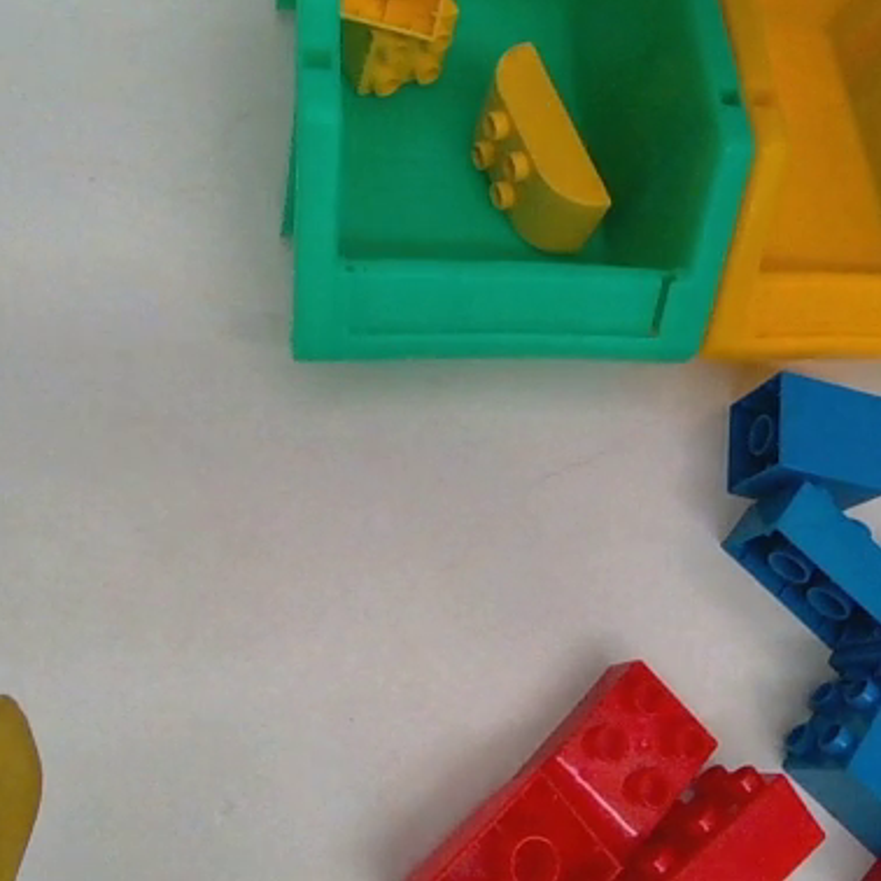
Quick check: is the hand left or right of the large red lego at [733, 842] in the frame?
left
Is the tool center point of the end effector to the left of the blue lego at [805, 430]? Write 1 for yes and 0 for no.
1
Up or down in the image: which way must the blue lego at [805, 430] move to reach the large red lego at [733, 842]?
down
